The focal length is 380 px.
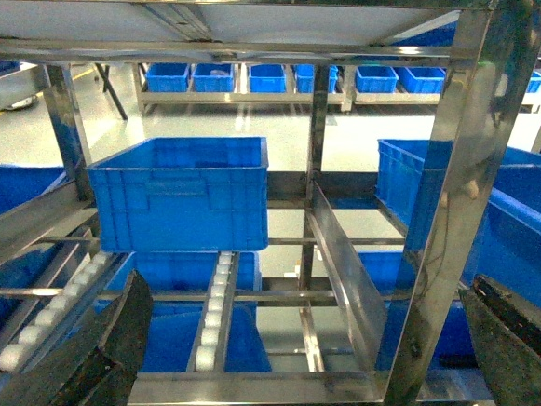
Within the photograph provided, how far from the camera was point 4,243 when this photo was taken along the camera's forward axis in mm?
771

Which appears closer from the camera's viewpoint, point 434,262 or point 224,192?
point 434,262

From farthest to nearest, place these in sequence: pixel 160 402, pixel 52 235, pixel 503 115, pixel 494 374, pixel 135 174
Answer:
pixel 52 235, pixel 135 174, pixel 160 402, pixel 503 115, pixel 494 374

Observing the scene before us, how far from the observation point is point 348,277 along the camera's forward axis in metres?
0.624

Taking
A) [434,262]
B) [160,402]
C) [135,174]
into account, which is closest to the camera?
[434,262]

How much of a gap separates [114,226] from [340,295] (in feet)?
1.375

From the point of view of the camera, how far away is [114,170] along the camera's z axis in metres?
0.650

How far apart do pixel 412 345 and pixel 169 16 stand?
0.361 m

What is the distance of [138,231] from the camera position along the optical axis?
0.690m

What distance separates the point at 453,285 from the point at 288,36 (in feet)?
0.985

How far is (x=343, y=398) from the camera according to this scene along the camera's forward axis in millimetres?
403

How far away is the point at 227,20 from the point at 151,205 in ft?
1.399

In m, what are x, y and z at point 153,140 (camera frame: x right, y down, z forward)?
(-0.320, -0.172, 1.038)

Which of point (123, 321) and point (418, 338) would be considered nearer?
point (123, 321)

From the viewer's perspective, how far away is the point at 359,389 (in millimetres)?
412

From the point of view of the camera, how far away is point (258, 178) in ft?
2.185

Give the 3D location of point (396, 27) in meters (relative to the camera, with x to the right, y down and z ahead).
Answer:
(0.111, -0.155, 0.331)

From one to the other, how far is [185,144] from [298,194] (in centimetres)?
35.0

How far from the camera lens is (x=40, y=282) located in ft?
3.212

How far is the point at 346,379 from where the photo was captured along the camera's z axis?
42.3cm

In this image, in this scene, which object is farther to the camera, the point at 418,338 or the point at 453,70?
the point at 418,338

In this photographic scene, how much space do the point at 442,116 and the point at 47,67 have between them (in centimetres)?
94.1

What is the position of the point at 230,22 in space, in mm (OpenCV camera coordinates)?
(-35, -156, 328)
